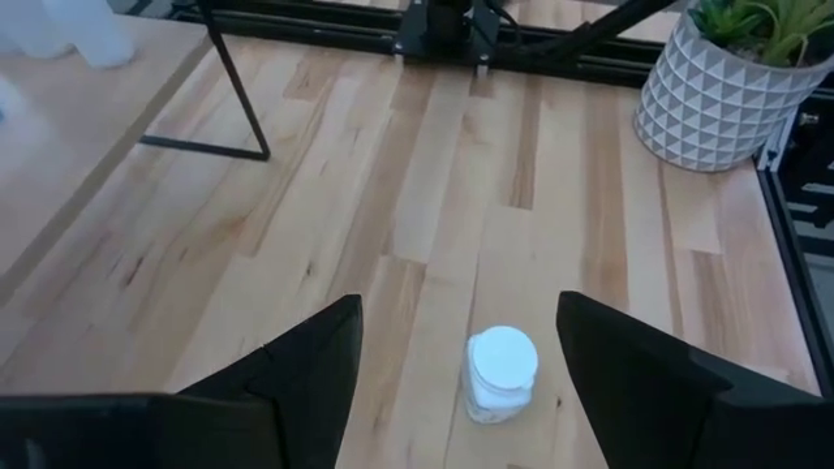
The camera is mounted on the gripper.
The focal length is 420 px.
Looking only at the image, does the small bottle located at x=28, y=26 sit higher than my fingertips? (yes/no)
Yes.

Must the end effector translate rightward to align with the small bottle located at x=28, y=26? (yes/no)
No.

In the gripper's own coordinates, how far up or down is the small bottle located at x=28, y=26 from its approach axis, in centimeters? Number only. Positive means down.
-9.5

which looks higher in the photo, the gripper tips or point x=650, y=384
The gripper tips.

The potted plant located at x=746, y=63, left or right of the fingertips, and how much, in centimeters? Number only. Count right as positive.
26.1

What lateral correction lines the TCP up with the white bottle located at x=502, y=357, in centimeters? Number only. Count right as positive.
3.8

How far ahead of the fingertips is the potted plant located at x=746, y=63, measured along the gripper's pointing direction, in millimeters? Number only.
284

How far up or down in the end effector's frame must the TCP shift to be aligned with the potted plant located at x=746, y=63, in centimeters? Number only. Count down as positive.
-7.5

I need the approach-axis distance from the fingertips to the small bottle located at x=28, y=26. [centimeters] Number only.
22.7

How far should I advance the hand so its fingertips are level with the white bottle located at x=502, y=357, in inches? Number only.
4.7

